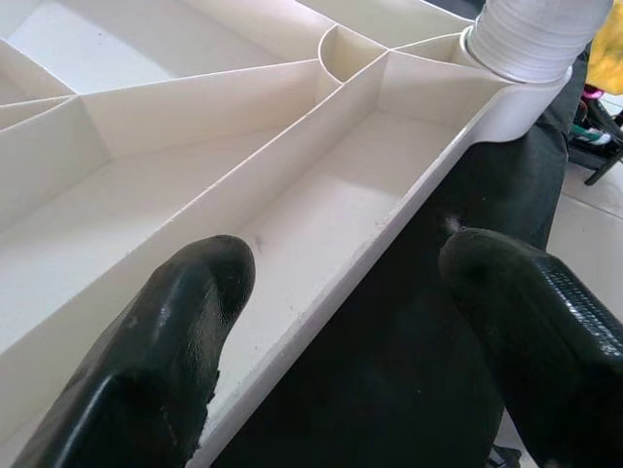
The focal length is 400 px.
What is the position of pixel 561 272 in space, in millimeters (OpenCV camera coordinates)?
(43, 6, 69)

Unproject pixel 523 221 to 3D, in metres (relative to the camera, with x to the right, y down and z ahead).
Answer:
(0.117, -0.008, 0.221)

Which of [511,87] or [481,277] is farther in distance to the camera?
[511,87]

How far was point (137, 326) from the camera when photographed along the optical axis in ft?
0.200

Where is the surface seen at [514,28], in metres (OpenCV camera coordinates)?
(0.105, -0.109, 0.207)

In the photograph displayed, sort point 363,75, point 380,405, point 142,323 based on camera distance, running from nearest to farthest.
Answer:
point 142,323
point 380,405
point 363,75

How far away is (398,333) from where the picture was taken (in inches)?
6.32

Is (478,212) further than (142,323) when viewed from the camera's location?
Yes

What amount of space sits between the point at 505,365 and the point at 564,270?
2.0 cm

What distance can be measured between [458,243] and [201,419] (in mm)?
67

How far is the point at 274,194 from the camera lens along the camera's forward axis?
0.621ft

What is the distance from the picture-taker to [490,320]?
0.258 ft

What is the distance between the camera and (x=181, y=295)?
6.7 cm

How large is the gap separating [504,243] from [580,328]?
25 millimetres

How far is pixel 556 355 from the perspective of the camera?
6.1 cm

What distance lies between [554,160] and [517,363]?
0.756ft

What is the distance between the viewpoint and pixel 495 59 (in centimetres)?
22.1

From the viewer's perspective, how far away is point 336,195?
0.201m

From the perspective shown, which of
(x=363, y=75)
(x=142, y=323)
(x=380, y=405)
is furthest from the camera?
(x=363, y=75)

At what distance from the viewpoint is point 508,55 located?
21.7 cm

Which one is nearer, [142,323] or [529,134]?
[142,323]
